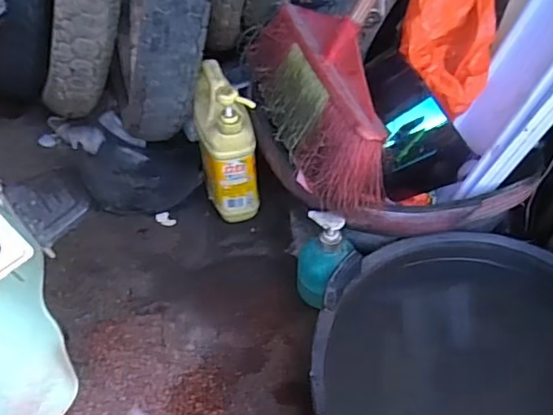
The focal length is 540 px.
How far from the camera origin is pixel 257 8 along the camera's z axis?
0.913 meters

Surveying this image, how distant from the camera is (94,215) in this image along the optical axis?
92.1 cm

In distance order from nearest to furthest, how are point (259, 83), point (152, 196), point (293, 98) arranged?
point (293, 98) < point (259, 83) < point (152, 196)

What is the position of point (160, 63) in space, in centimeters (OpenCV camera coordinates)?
(-14.5, -18.0, 75.0)

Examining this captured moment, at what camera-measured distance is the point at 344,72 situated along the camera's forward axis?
2.318ft

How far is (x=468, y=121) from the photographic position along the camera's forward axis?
83.1 centimetres

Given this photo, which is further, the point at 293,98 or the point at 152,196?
the point at 152,196

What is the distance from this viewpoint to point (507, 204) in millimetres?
746

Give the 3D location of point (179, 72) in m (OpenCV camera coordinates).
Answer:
(-0.125, -0.173, 0.765)

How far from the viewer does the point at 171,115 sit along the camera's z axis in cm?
82.9

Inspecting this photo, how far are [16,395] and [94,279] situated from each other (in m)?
0.360

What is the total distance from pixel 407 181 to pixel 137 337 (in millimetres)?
443

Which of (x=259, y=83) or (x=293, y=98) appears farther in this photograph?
(x=259, y=83)

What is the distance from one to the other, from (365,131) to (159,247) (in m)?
0.417

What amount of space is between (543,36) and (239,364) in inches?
23.34

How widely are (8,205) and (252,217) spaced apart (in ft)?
1.260

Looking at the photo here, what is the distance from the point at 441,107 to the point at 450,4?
13.1 centimetres

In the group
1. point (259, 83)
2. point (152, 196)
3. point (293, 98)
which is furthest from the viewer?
point (152, 196)

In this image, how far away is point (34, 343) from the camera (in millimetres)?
500

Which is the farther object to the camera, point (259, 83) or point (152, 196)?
point (152, 196)

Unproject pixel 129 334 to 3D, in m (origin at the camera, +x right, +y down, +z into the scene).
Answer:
(-0.206, 0.185, 0.776)

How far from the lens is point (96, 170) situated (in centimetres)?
98.0

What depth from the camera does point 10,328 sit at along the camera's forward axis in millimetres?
502
